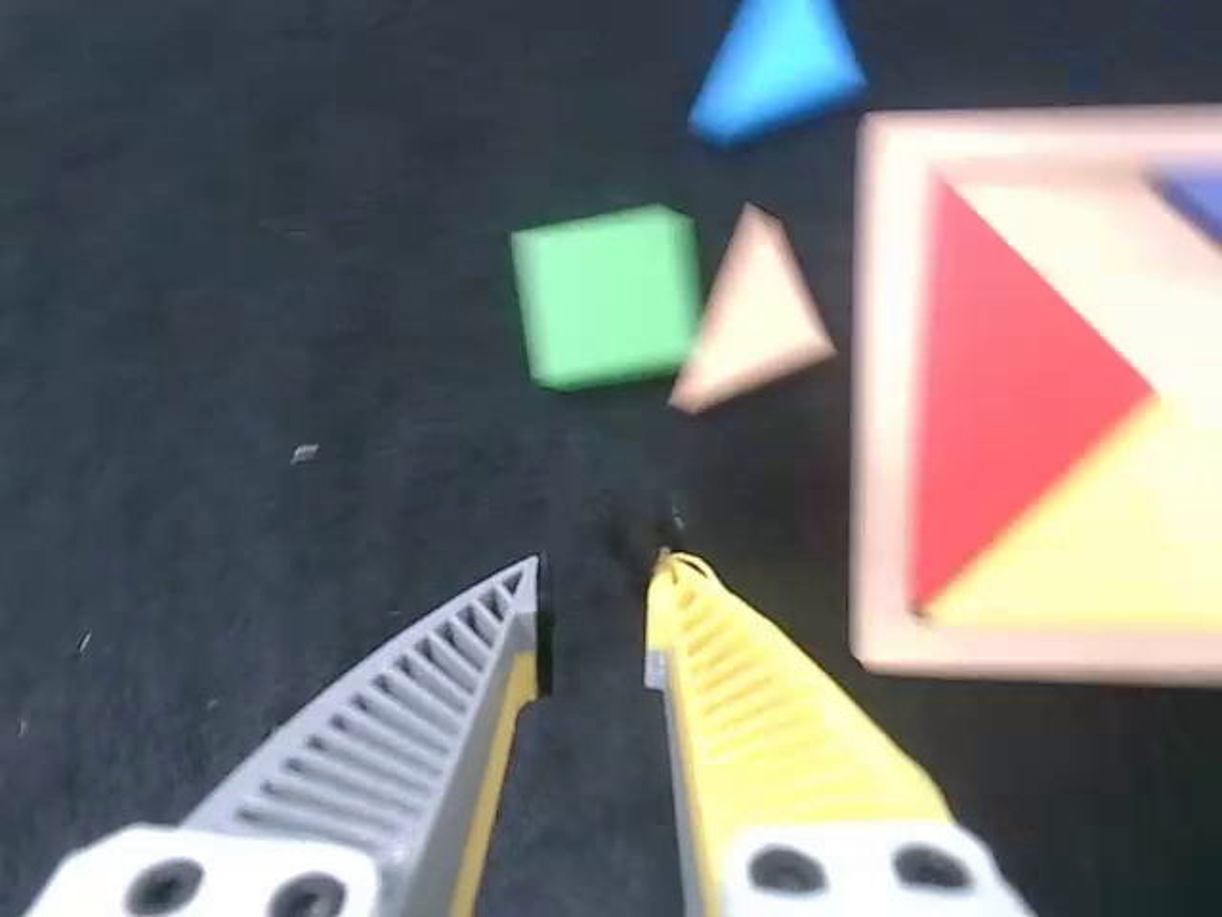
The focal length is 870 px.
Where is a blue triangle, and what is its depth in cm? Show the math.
Pixel: (776, 75)
Edge pixels: (703, 85), (847, 33)
Span in pixels = √((847 - 703)² + (85 - 33)²) = 153 px
Real span ≈ 3.4 cm
Depth = focal length × real span / span in pixels = 870 × 3.4 / 153 = 19.3 cm
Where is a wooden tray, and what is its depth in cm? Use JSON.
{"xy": [883, 381], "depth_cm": 18.4}
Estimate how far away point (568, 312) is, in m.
0.19
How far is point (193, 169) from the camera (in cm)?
21.2
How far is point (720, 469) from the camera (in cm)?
19.2
